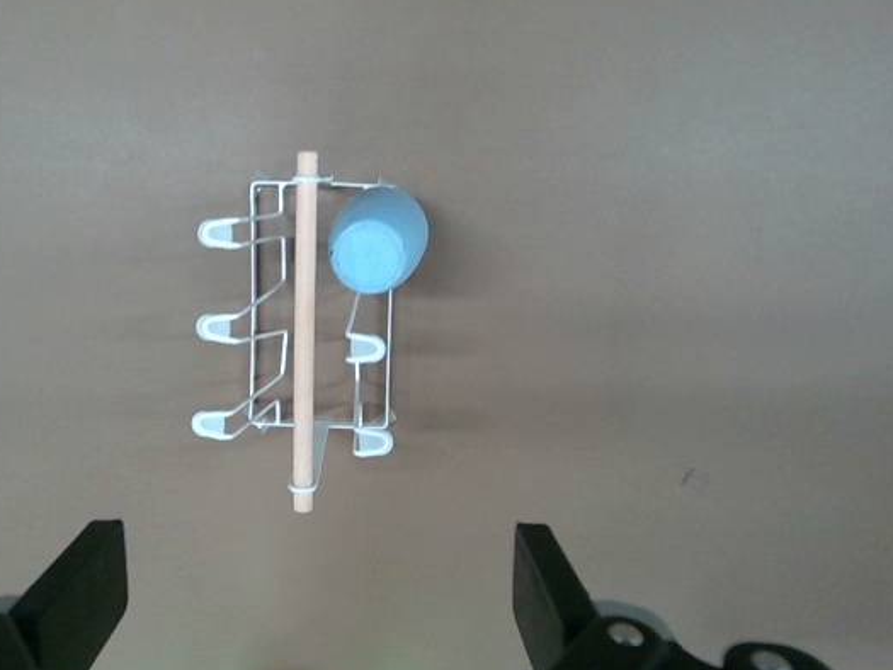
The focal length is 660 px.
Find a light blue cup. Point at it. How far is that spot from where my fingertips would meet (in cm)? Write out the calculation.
Where the fingertips would meet: pixel (319, 562), depth ≈ 16.4 cm
Light blue cup: pixel (376, 240), depth ≈ 45.0 cm
Forward = object depth - fingertip depth = 45.0 - 16.4 = 28.6 cm
Right of the fingertips ≈ 2.1 cm
Down from the fingertips ≈ -11.2 cm
Total distance = sqrt(forward^2 + right^2 + down^2) = sqrt(28.6^2 + 2.1^2 + (-11.2)^2) = 30.8 cm
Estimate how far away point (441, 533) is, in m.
0.653
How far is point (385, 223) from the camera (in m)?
0.451
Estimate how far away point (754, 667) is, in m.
0.096
